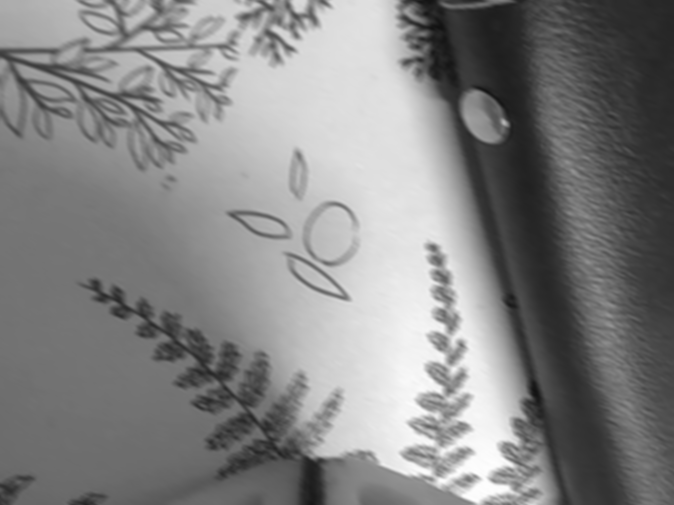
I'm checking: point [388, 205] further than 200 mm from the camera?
Nope

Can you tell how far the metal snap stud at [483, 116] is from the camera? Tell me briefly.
Roughly 92 mm from the viewpoint.

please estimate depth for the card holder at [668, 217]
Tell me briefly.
Maybe 104 mm.

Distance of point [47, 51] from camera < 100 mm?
Yep

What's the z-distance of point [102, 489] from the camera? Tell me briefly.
Its depth is about 81 mm.

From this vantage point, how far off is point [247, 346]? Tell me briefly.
Somewhere near 88 mm.

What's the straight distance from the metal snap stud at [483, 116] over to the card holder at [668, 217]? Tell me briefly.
Just about 30 mm.

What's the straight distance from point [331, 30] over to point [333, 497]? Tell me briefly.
Best guess: 48 mm.

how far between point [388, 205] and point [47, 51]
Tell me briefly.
I get 43 mm.

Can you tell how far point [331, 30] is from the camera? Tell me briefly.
It's 87 mm away.

